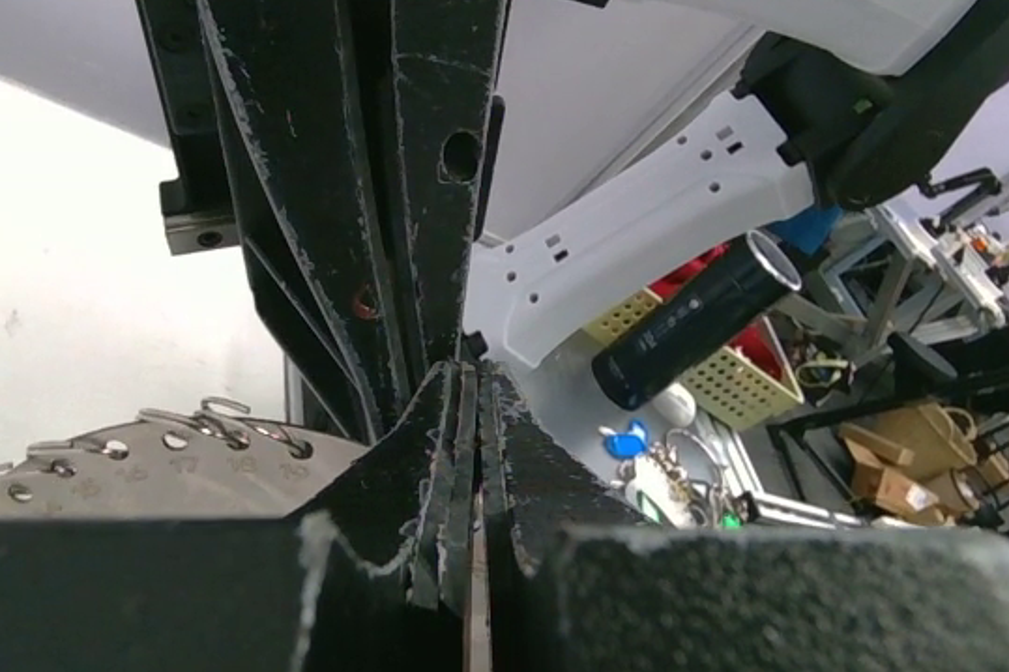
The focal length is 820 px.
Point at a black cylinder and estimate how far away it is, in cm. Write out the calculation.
Location: (747, 279)
Opposite edges: (601, 388), (781, 253)
Size in the image = √((781 - 601)² + (388 - 253)²) = 225 px
Physical size ≈ 20.9 cm
Depth = focal length × physical size / size in the image = 820 × 20.9 / 225 = 76.2 cm
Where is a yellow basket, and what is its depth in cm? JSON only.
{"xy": [736, 392], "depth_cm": 89.4}
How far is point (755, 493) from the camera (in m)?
0.83
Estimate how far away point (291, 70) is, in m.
0.14
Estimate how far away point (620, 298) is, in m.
0.46
